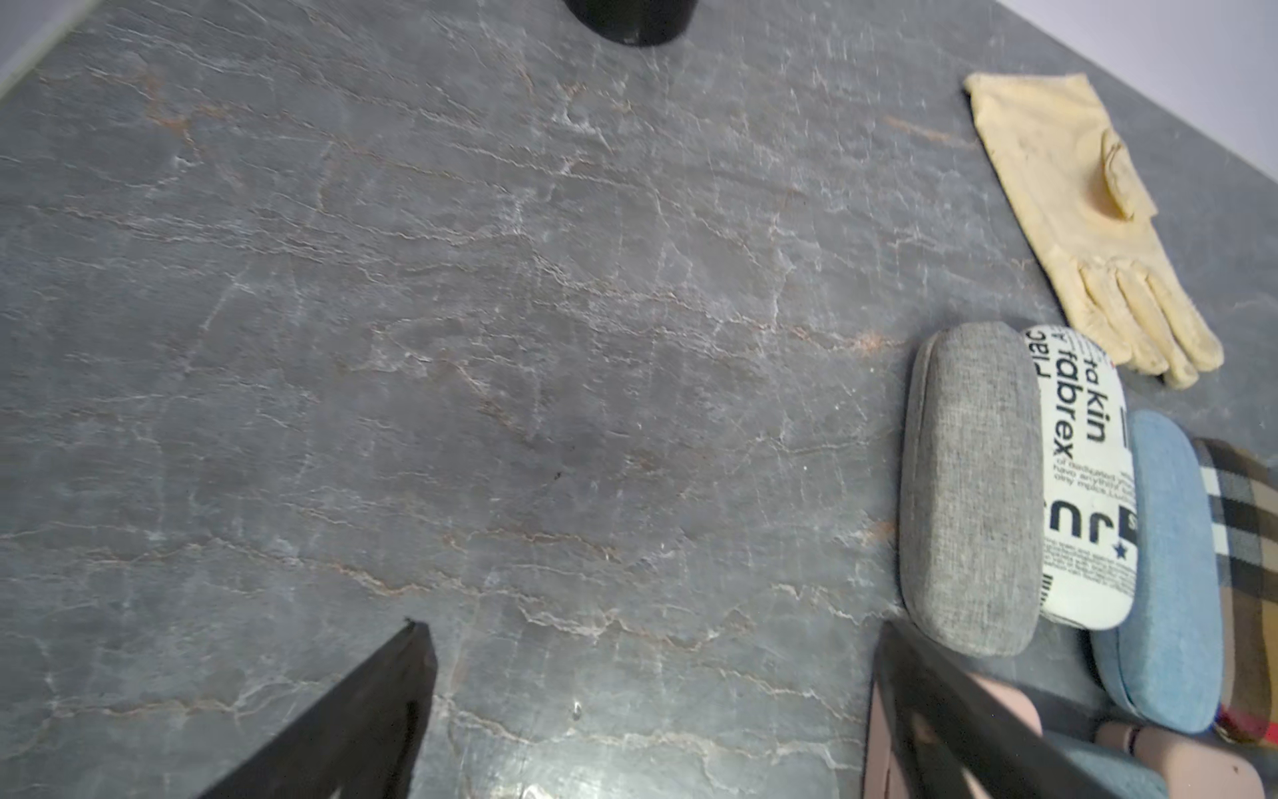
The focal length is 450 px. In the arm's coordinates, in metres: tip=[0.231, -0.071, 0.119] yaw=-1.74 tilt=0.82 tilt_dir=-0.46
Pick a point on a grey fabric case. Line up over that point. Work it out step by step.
Grey fabric case: at (972, 484)
Where the gripper would land: (572, 595)
Offset right in the picture ≈ 0.188 m
Offset up in the picture ≈ 0.044 m
Picture right, in the arm's axes = (cos(yaw), sin(yaw)) = (cos(-1.74), sin(-1.74)) = (-0.168, -0.986)
Picture up, in the arm's axes = (-sin(yaw), cos(yaw)) = (0.986, -0.168)
Move = offset right × picture right + offset up × picture up = 0.188 × (-0.168, -0.986) + 0.044 × (0.986, -0.168) = (0.012, -0.193) m
Target = tip + move = (0.231, -0.071) + (0.012, -0.193) = (0.243, -0.264) m
Distance to move = √(0.012² + (-0.193)²) = 0.193 m
Lined up already (within 0.02 m)? 0.193 ≥ 0.02, so no
